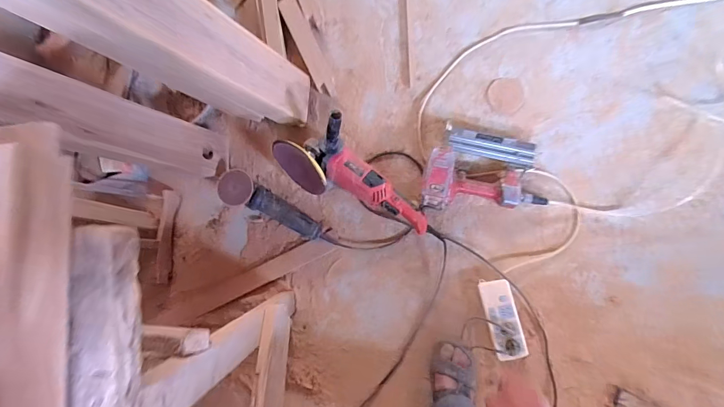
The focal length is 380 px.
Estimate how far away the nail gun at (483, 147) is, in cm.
99.3
